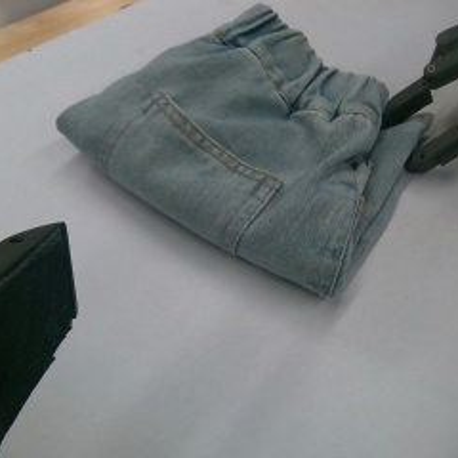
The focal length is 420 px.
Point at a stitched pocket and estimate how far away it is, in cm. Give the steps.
Pixel: (161, 155)
Edges: (160, 209), (209, 138)
Size in pixels = √((209 - 160)² + (209 - 138)²) = 86 px
Physical size ≈ 4.7 cm
Depth = focal length · physical size / size in pixels = 420 · 4.7 / 86 = 23.0 cm
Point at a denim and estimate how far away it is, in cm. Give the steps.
Pixel: (233, 132)
Edges: (149, 65), (385, 224)
Size in pixels = √((385 - 149)² + (224 - 65)²) = 285 px
Physical size ≈ 17.3 cm
Depth = focal length · physical size / size in pixels = 420 · 17.3 / 285 = 25.5 cm
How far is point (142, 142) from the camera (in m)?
0.23
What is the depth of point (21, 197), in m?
0.26
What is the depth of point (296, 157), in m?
0.24
